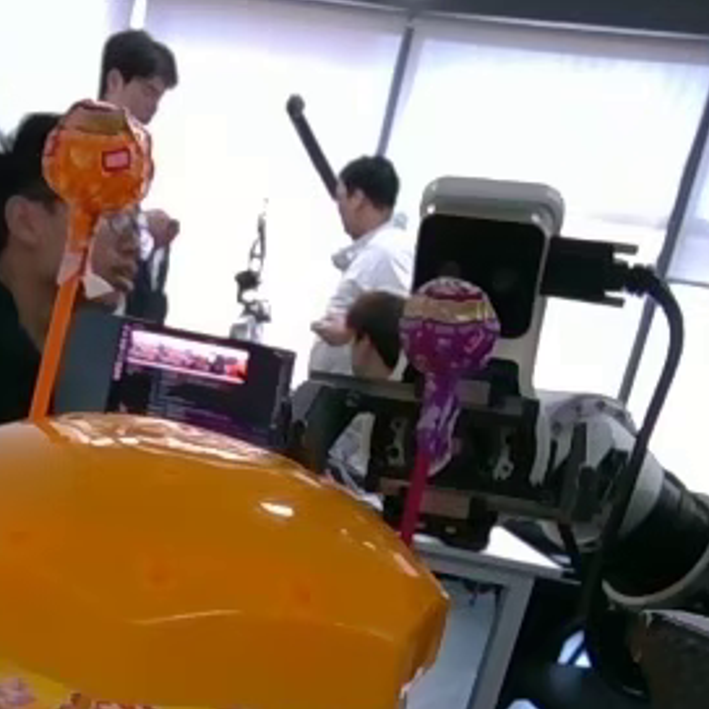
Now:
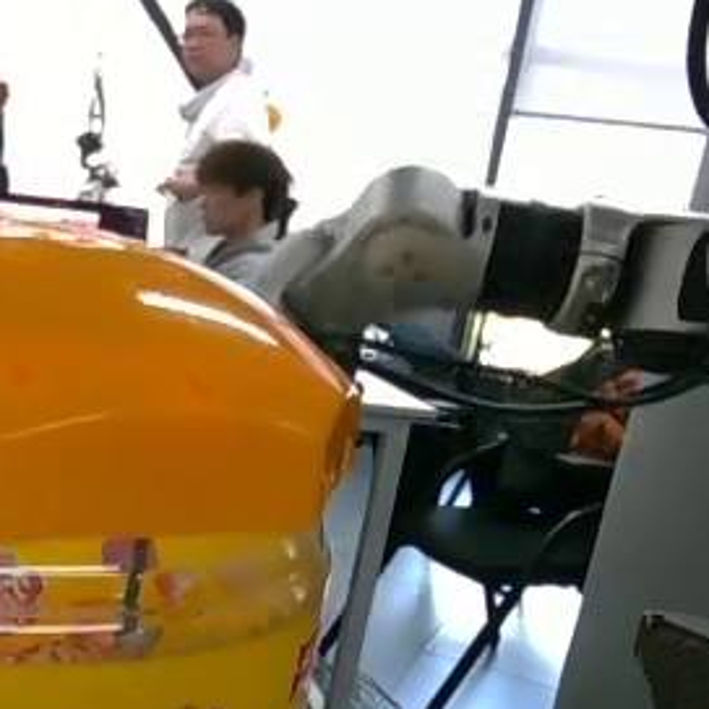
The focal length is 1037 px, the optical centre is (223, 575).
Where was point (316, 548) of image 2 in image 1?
out of view
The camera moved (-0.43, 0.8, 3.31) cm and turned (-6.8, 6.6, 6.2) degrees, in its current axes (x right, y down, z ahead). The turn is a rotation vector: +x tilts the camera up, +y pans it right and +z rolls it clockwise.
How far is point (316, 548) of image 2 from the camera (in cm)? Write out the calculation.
Same point in image 1: out of view, so can't triangulate
Estimated depth ≈ 16.2 cm
